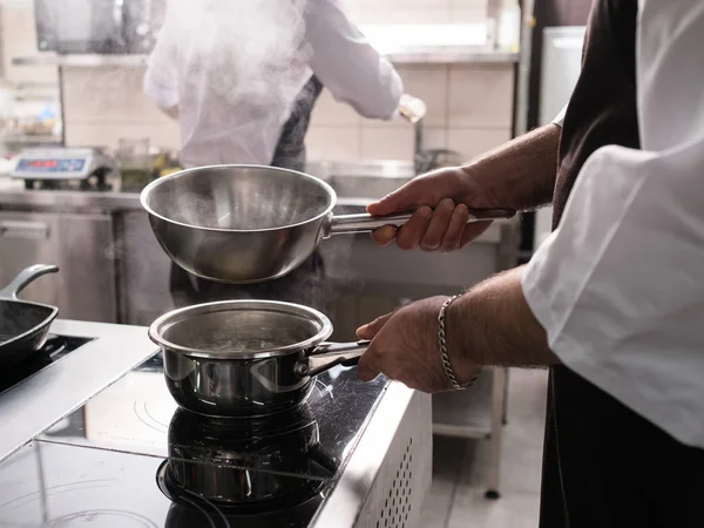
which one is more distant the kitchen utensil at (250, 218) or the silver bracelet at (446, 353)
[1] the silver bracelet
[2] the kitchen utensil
2
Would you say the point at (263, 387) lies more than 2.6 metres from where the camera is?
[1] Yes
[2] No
2
